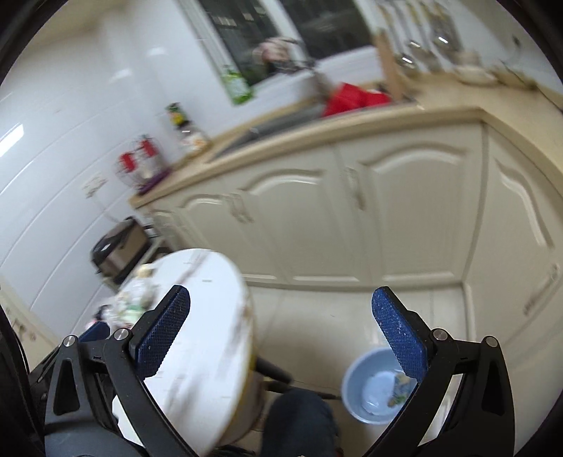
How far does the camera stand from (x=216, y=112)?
3.847 ft

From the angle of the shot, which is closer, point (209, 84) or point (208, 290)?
point (208, 290)

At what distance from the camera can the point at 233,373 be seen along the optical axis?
0.212 metres

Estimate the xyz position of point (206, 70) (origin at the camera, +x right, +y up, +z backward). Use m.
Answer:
(-0.432, 0.921, -0.991)

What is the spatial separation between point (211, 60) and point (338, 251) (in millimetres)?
1235

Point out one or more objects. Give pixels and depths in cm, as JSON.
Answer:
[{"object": "bin", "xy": [355, 383], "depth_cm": 53.2}]

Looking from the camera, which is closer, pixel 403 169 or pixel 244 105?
pixel 403 169

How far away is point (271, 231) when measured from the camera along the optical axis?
85.8cm

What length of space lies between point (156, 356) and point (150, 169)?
1.390 meters

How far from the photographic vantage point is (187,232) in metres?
1.106

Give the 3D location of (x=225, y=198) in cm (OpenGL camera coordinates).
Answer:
(-20.6, 10.9, -81.2)

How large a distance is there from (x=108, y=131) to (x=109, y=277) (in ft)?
3.080

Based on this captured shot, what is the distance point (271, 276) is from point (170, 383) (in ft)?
2.932

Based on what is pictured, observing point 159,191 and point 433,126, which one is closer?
point 433,126

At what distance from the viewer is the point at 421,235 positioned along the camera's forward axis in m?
0.612

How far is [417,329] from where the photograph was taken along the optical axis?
0.068 m

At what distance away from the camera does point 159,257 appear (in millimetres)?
1076

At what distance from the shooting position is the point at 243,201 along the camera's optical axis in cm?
79.2
